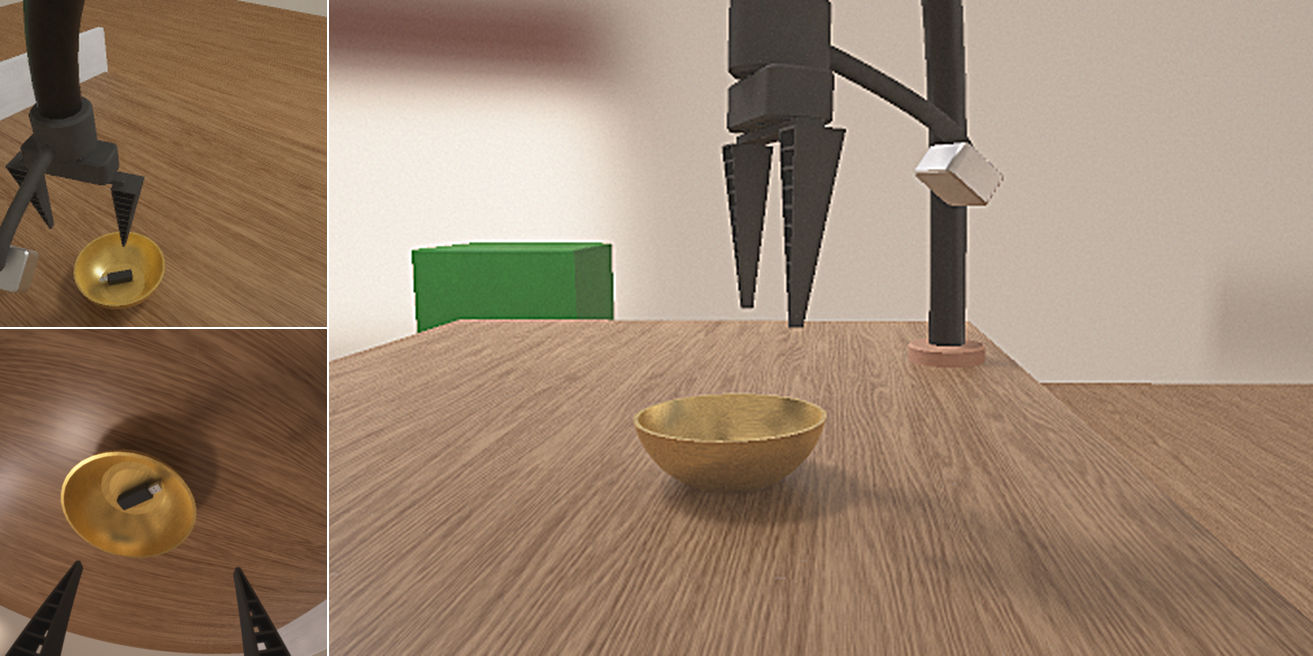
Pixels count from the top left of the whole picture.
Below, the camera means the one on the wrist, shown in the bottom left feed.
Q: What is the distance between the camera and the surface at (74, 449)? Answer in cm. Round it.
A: 21cm
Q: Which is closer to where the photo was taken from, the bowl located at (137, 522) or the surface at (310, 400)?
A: the surface at (310, 400)
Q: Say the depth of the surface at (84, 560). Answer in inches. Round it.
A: 13in
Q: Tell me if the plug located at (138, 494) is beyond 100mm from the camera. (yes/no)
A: yes
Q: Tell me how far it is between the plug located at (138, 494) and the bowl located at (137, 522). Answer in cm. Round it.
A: 5cm
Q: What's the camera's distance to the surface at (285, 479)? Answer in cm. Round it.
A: 22cm
